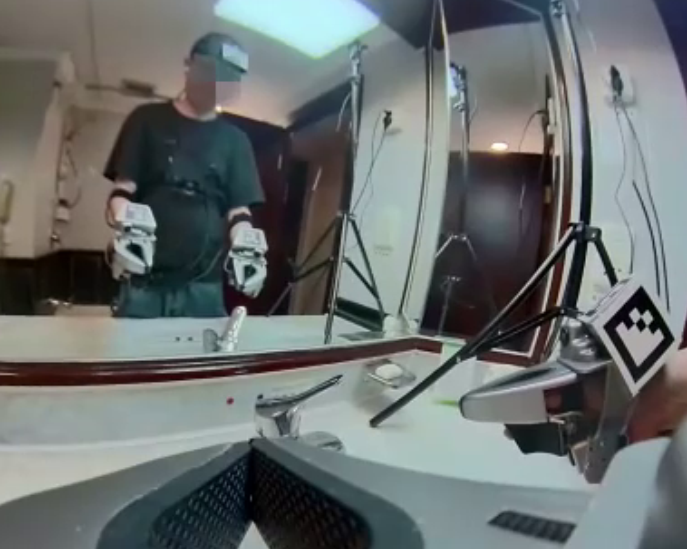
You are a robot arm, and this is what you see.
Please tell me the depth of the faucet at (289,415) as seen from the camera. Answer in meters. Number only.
0.299
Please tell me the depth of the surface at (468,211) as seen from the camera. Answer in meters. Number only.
0.951
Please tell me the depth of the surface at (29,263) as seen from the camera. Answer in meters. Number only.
0.893
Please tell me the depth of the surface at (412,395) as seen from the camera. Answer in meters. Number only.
0.477
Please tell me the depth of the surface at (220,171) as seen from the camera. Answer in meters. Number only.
0.837
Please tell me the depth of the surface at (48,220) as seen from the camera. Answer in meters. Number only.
1.076
